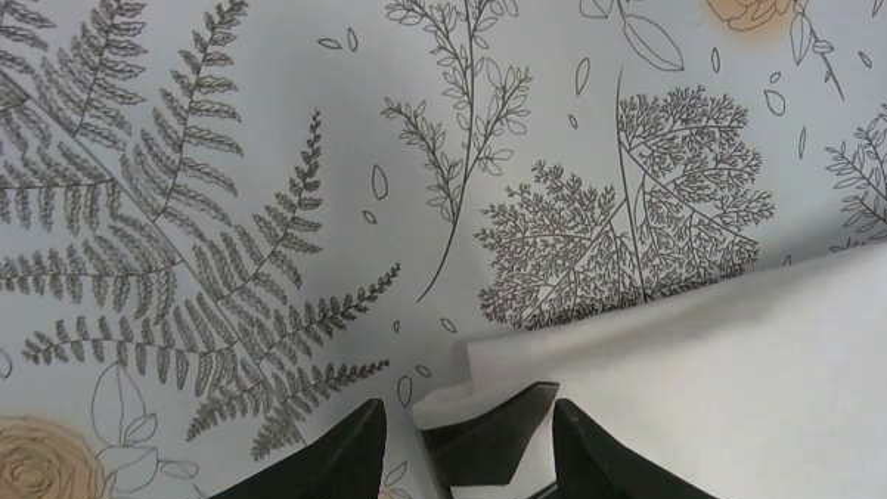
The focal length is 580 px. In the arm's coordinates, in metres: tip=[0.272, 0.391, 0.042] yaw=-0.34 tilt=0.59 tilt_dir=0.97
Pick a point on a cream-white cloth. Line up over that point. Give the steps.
Cream-white cloth: at (785, 389)
Spot straight below the gripper: (462, 398)
Offset right in the image ≈ 0.091 m
Offset up in the image ≈ 0.000 m
Image right, in the arm's axes = (cos(yaw), sin(yaw)) = (cos(-0.34), sin(-0.34)) = (0.943, -0.333)
Image up, in the arm's axes = (-sin(yaw), cos(yaw)) = (0.333, 0.943)
Move = offset right * image right + offset up * image up = 0.091 * (0.943, -0.333) + 0.000 * (0.333, 0.943) = (0.086, -0.030) m
Goal = tip + move = (0.272, 0.391) + (0.086, -0.030) = (0.358, 0.361) m
Length of the move = sqrt(0.086^2 + (-0.030)^2) = 0.091 m
Lined up already (within 0.02 m)? 0.091 >= 0.02, so no
